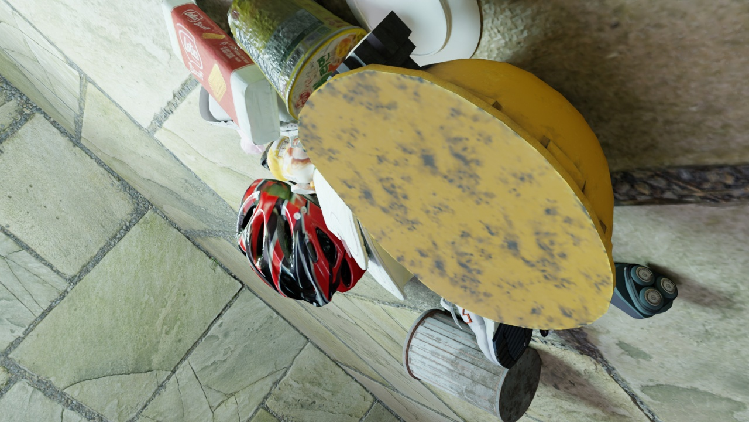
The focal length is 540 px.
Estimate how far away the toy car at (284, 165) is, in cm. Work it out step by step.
Edge pixels: (293, 138), (294, 192)
Real size ≈ 8.2 cm
Size in the image = √((294 - 293)² + (192 - 138)²) = 54 px
Depth = focal length × real size / size in the image = 540 × 8.2 / 54 = 82.0 cm
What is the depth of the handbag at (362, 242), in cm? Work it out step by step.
Edge pixels: (313, 182), (405, 284)
Real size ≈ 15.8 cm
Size in the image = √((405 - 313)² + (284 - 182)²) = 137 px
Depth = focal length × real size / size in the image = 540 × 15.8 / 137 = 62.3 cm
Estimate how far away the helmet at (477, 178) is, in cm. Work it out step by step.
Edge pixels: (312, 162), (607, 162)
Real size ≈ 22.5 cm
Size in the image = 607 - 312 = 295 px
Depth = focal length × real size / size in the image = 540 × 22.5 / 295 = 41.2 cm
